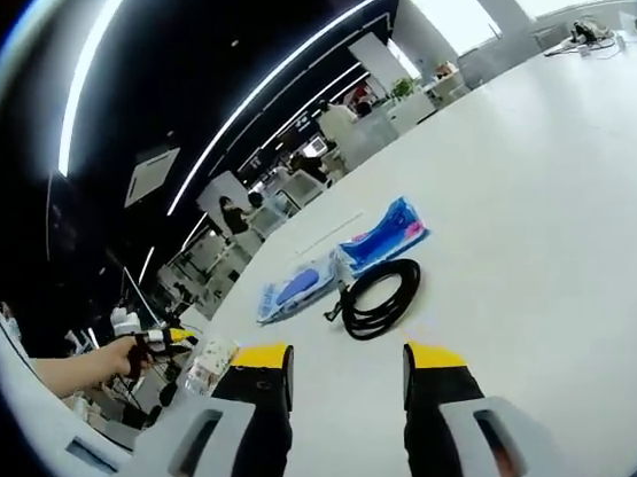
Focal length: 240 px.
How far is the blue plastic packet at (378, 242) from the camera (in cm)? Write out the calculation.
True size ~ 13.2 cm
Endpoints: (347, 268), (415, 214)
Apparent size = sqrt((415 - 347)**2 + (268 - 214)**2) = 87 px
Depth = focal length * true size / apparent size = 240 * 13.2 / 87 = 36.4 cm
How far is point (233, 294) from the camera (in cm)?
90.2
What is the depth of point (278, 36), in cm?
254.2
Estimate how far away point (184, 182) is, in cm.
414.5
